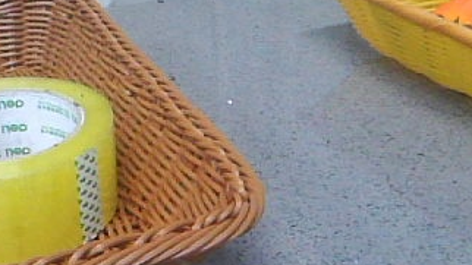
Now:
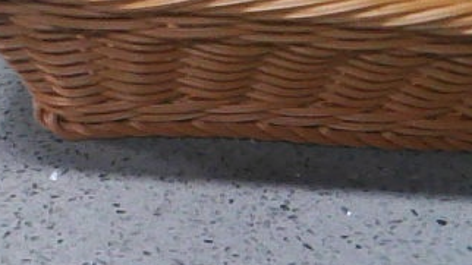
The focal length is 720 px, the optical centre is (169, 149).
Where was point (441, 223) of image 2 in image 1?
out of view
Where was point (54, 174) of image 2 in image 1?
out of view
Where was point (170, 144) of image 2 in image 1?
out of view
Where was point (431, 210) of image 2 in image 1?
out of view
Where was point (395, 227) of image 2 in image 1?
out of view
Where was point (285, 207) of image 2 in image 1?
out of view
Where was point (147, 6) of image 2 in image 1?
out of view
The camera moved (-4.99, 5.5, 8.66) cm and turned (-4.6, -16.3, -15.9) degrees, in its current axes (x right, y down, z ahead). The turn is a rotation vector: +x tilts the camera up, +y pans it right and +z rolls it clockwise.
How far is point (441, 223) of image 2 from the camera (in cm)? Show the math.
In image 1: out of view, so can't triangulate
Depth: about 21.1 cm
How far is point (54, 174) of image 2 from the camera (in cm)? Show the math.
In image 1: out of view, so can't triangulate
Depth: about 21.7 cm
